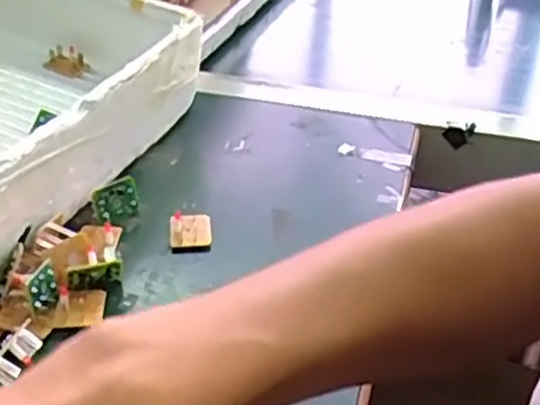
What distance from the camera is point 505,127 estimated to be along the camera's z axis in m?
0.600

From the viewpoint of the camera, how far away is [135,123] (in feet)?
1.653

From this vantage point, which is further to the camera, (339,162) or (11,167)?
(339,162)

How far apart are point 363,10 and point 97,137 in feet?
2.246

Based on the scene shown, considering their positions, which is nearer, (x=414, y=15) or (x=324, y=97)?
(x=324, y=97)

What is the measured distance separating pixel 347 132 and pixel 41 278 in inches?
10.34

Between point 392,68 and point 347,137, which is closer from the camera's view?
point 347,137

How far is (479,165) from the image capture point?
586mm

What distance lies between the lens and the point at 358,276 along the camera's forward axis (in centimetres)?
28.0

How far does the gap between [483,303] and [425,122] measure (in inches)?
12.23

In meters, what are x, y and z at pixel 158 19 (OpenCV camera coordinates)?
(-0.082, -0.135, 0.550)

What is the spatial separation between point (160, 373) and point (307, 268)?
7.5cm

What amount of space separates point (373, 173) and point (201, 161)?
126mm

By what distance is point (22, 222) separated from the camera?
411 mm

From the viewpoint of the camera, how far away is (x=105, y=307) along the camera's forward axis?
1.325ft

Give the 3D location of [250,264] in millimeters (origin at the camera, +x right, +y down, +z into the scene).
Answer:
(-13, 42, 512)

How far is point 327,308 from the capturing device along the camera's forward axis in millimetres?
266

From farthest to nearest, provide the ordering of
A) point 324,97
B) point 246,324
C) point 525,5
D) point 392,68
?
point 392,68 → point 525,5 → point 324,97 → point 246,324

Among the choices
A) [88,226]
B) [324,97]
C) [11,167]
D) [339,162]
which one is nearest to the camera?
[11,167]

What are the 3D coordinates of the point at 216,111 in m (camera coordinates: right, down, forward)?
(-0.042, -0.072, 0.590)

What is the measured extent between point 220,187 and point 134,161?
0.063 meters

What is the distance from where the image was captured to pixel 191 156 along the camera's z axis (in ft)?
1.792

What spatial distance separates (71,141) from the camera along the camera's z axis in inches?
16.78
